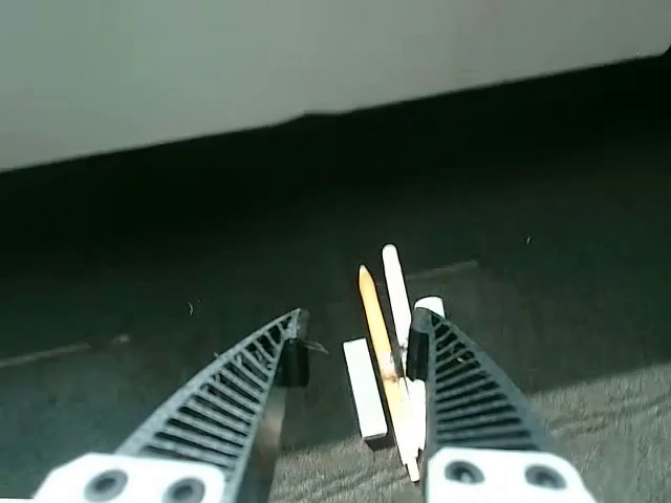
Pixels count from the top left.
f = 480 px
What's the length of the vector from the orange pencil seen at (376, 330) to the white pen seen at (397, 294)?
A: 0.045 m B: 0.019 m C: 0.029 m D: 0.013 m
C
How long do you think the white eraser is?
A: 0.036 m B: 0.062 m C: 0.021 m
B
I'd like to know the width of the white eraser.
0.017 m
